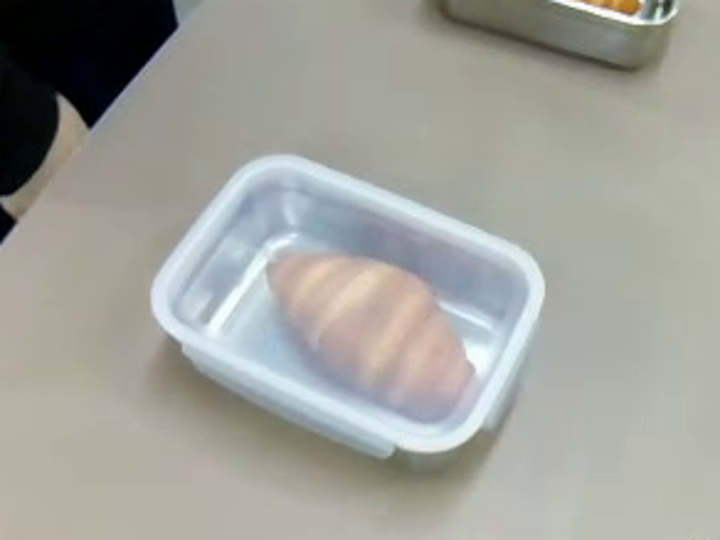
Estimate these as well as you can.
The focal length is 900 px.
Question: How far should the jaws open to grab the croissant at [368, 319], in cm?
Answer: 7.0 cm.

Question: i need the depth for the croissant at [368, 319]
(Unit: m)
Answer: 0.473 m.

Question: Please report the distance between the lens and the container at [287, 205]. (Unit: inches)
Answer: 21.0 in.

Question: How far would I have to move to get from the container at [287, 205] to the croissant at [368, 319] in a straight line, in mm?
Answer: 106 mm.

